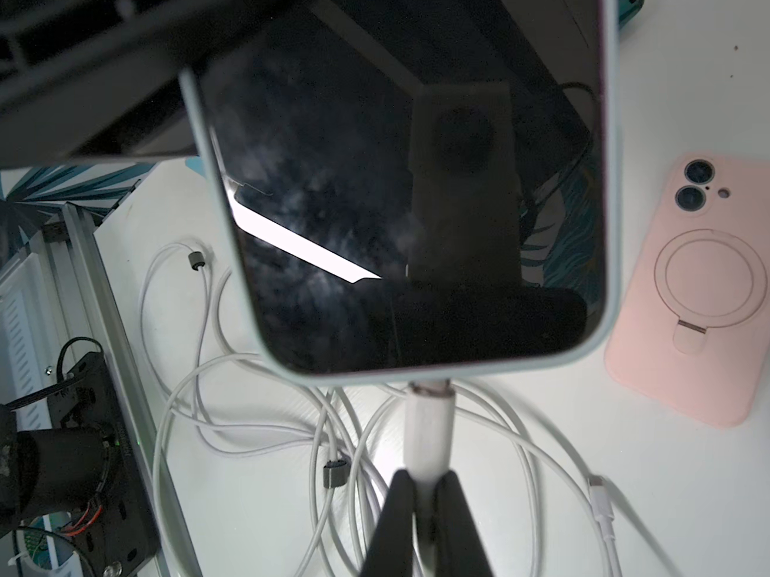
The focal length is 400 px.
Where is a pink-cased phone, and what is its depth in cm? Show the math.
Location: (688, 344)
Opposite edges: (669, 404), (751, 160)
Apparent size = sqrt((751 - 669)**2 + (404 - 160)**2) = 257 px
Actual size ~ 15.4 cm
Depth = focal length * actual size / apparent size = 400 * 15.4 / 257 = 24.0 cm
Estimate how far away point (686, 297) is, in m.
0.242
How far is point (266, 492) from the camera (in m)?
0.312
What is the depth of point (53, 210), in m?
0.503
